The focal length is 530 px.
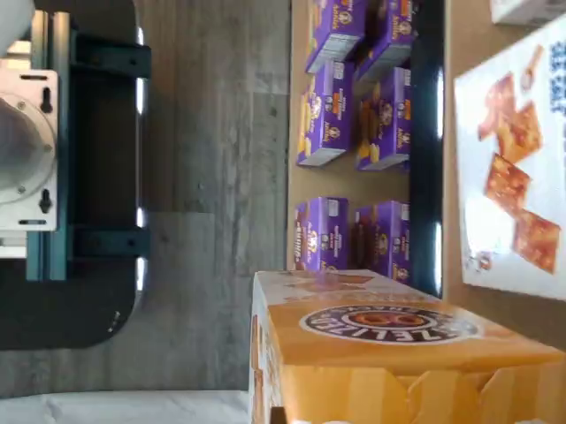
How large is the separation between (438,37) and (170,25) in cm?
80.1

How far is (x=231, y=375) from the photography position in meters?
1.06

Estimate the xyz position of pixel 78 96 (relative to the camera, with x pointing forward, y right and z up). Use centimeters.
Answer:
(69.8, -27.6, 16.2)

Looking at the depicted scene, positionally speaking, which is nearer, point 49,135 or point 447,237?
point 447,237

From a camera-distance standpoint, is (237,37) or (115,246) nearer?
(115,246)

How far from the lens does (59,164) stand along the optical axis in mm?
634

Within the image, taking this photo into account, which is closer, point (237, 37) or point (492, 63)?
point (492, 63)

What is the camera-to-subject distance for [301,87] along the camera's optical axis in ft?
3.41

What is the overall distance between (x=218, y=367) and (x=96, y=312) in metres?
0.41

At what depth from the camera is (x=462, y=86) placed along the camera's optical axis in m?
0.36

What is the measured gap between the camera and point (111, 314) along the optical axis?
27.64 inches

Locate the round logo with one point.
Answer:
[389,326]

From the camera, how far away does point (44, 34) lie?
0.64 metres

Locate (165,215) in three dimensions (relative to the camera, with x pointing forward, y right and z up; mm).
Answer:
(1050, -245, 11)

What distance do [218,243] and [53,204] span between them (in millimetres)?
460

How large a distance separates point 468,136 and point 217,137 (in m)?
0.78

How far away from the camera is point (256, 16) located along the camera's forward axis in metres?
1.10

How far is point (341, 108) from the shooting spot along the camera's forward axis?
0.84 metres
